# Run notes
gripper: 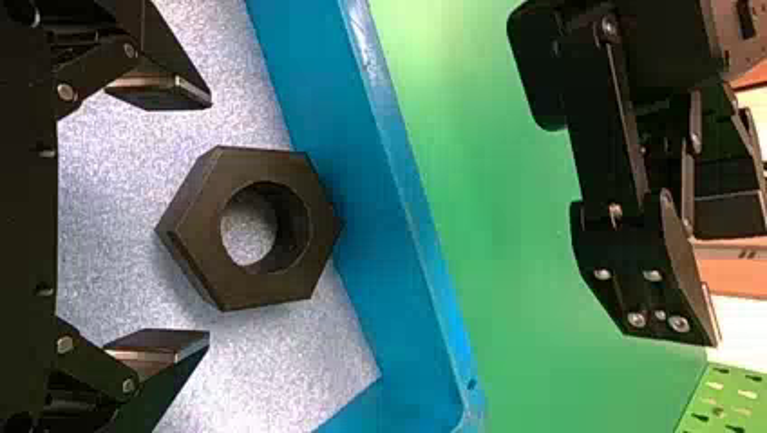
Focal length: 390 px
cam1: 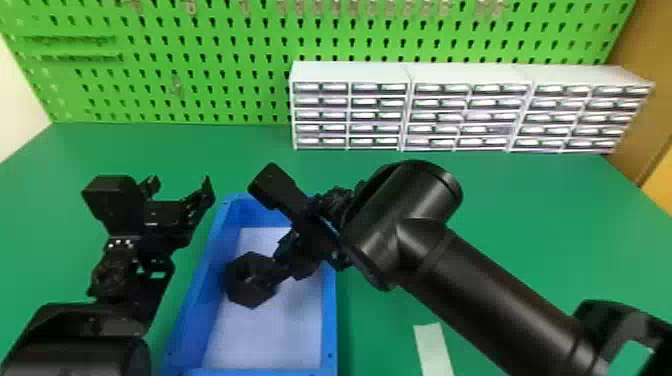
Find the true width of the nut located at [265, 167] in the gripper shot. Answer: 94 mm.
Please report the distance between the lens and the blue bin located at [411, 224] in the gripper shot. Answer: 217 mm.
